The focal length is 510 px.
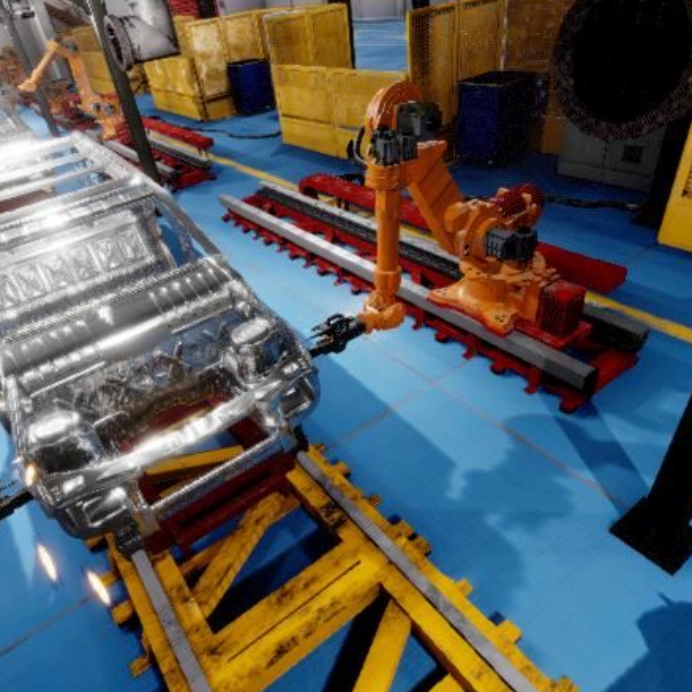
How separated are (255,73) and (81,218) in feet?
38.9

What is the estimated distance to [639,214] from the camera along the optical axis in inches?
257

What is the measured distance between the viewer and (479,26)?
27.0ft

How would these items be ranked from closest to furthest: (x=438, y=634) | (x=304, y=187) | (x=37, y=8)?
(x=438, y=634) → (x=304, y=187) → (x=37, y=8)

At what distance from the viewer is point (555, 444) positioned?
368cm

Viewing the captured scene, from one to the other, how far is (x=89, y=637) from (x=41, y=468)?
106 cm

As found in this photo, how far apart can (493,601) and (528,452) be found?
116 centimetres

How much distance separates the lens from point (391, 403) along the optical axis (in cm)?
419

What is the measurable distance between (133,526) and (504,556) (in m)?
2.21

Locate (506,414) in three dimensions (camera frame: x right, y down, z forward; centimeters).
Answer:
(123, 54, 396)

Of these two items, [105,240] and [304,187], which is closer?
[105,240]

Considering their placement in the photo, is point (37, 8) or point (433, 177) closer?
point (433, 177)

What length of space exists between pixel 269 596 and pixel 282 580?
0.31m

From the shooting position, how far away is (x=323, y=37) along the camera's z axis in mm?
10908

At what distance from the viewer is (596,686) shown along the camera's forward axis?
2.44 metres

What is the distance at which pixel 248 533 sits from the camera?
10.2 ft

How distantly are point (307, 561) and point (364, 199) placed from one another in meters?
4.54

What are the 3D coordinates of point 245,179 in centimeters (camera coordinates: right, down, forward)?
(-189, -308, 949)

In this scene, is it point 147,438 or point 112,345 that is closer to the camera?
point 112,345

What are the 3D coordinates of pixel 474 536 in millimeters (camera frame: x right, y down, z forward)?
(794, 1193, 3140)

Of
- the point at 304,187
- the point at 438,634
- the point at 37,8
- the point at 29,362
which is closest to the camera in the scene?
the point at 438,634

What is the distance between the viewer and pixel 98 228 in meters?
5.28

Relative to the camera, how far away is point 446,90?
329 inches
